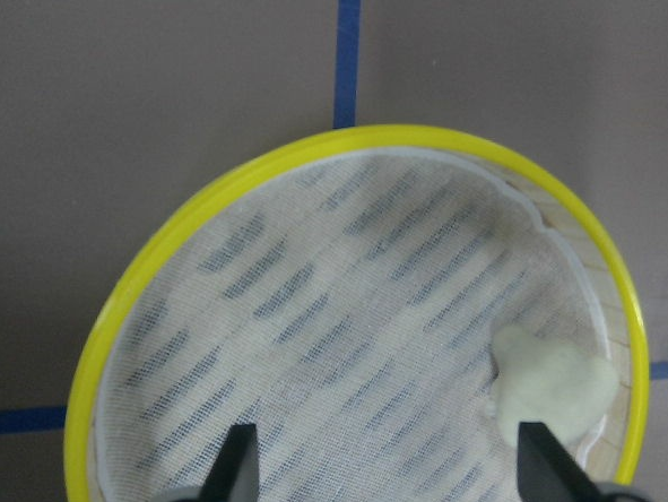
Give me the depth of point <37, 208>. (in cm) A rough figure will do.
21 centimetres
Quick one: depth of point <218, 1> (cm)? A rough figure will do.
21 centimetres
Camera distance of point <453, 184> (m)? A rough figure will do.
0.23 metres
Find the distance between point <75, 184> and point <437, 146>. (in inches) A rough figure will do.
6 inches
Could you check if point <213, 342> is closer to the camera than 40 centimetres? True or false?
true
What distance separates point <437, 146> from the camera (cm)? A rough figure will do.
20 centimetres
